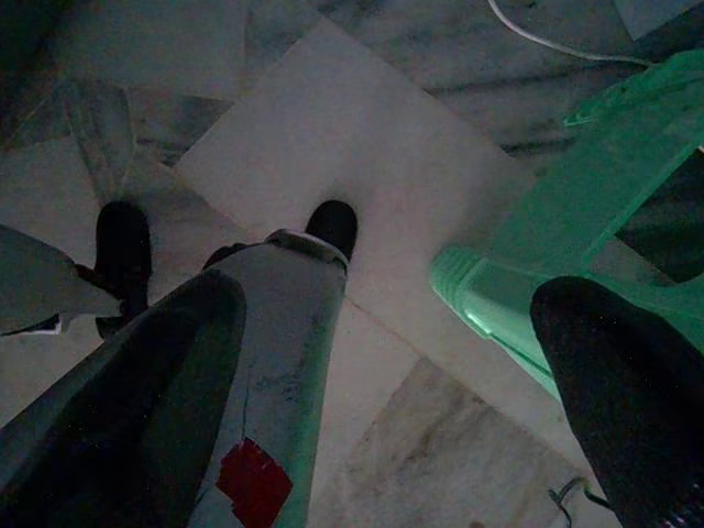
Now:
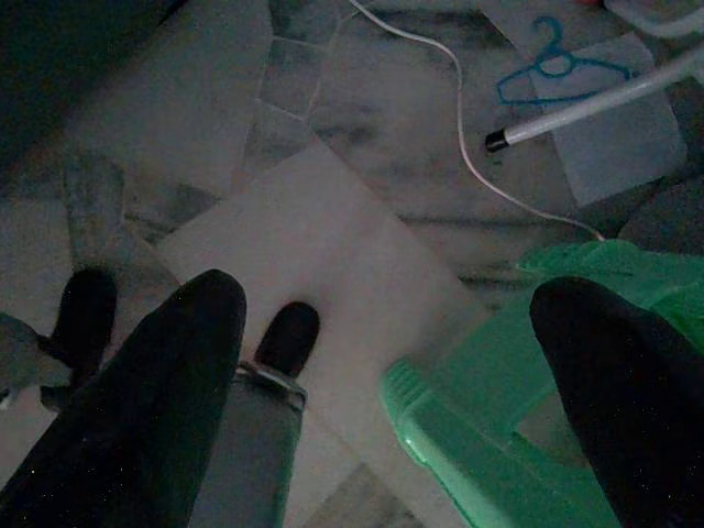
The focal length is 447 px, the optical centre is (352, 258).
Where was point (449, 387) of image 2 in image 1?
[506, 255]
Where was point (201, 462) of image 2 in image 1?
on the gripper
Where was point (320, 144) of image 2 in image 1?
[326, 22]
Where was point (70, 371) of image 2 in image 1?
[119, 302]
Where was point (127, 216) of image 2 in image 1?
[139, 141]
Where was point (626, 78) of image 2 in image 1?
out of view
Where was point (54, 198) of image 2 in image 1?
[63, 134]
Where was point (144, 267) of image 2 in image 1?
[168, 191]
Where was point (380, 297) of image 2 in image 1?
[417, 182]
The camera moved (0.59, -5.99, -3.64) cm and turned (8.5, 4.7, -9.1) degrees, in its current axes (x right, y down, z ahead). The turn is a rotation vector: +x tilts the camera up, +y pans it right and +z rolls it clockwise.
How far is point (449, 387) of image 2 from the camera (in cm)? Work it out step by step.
Same point in image 1: (506, 255)
Lens distortion: small
With the camera's turn undone = (506, 255) rotated by (-8.5, -4.7, 9.1) degrees = (461, 342)
Shift in y = 342 − 387 = -45 px
Pixels from centre = 342 − 258 = 84 px
Depth = (focal length × move down − pixels from centre × move ahead) / shift = (447 × (-5.99) − 84 × (-3.64)) / (-45) = (-2677.53 − (-305.76)) / (-45) = -2371.77 / (-45) = 52.7 cm
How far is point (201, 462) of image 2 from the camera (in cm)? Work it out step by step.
Same point in image 1: it moves with the camera, so can't triangulate
Estimated depth ≈ 7.7 cm
